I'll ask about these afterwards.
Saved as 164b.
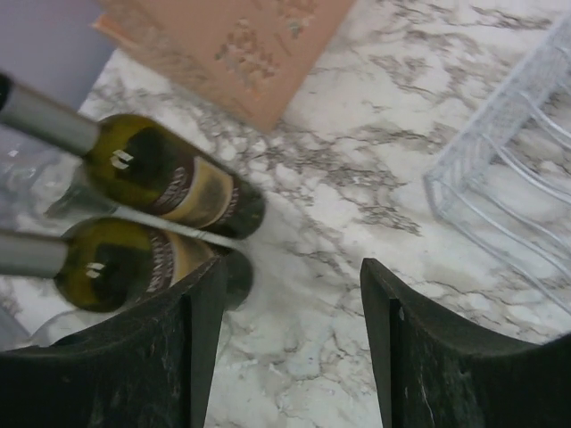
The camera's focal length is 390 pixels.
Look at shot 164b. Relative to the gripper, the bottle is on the left.
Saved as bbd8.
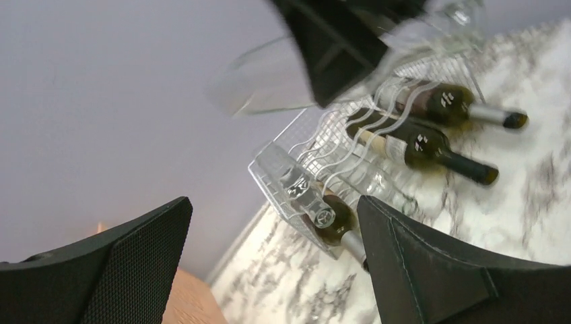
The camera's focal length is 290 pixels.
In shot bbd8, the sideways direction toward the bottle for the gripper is right.
